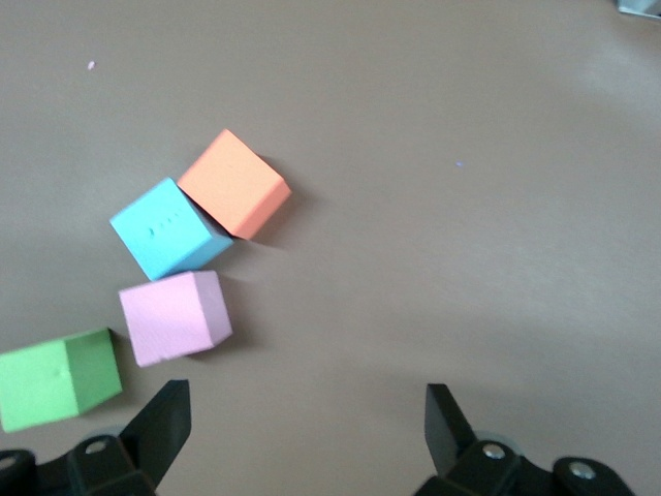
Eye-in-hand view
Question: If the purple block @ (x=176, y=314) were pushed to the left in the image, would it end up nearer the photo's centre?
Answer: no

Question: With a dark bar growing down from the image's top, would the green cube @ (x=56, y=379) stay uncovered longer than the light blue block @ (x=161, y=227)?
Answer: yes

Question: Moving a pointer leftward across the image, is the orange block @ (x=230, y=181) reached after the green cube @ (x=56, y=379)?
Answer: no

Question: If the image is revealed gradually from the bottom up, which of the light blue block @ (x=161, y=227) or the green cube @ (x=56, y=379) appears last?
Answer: the light blue block

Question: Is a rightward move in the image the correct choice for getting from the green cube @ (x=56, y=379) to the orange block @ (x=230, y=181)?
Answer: yes

